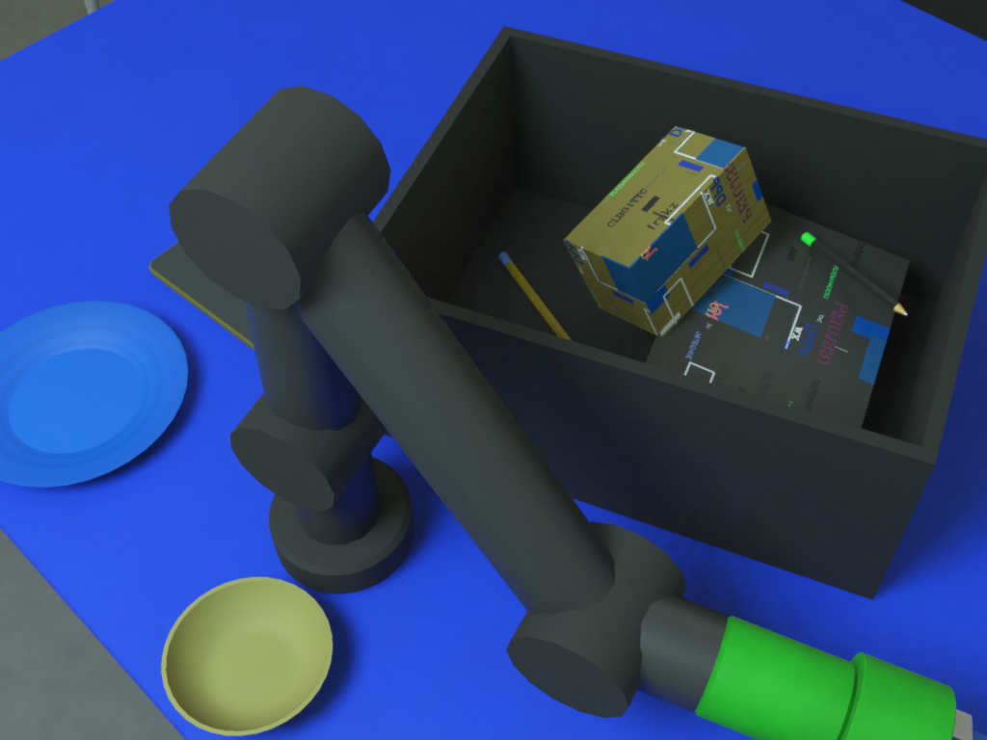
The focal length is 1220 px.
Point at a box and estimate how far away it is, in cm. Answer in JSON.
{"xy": [669, 229], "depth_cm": 84.5}
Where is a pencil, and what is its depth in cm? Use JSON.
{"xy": [533, 296], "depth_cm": 102.4}
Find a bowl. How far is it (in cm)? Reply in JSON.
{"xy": [247, 656], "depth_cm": 83.6}
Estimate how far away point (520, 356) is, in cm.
80.4
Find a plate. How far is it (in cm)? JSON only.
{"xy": [85, 390], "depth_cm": 98.3}
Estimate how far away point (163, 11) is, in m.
1.302
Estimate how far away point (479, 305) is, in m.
1.029
